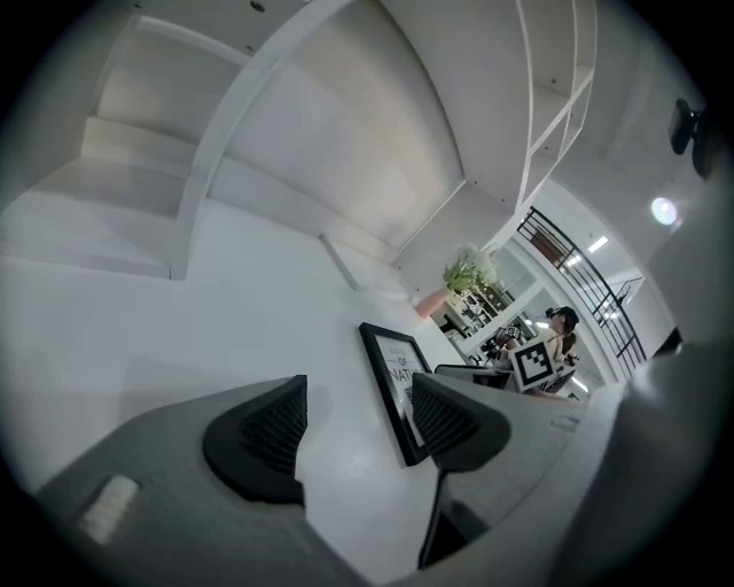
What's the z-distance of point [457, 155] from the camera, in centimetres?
47.0 cm.
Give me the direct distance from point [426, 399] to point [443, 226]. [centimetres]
70.3 cm.
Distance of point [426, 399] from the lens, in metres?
0.079 m.
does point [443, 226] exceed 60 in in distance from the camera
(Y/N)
N.
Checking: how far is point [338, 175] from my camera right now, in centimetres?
36.6 cm.
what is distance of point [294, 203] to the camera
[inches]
13.7 in.
